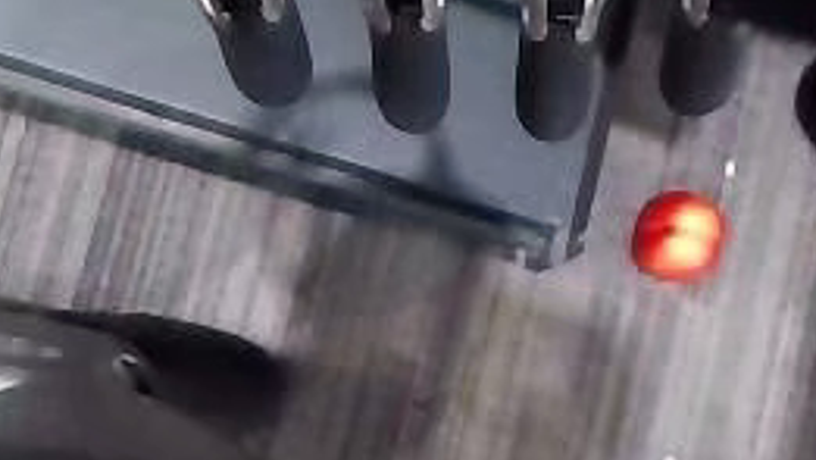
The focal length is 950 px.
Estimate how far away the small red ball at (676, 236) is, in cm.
54.9
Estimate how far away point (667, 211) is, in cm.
54.8
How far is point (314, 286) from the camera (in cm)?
53.7
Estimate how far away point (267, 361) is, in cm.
53.2
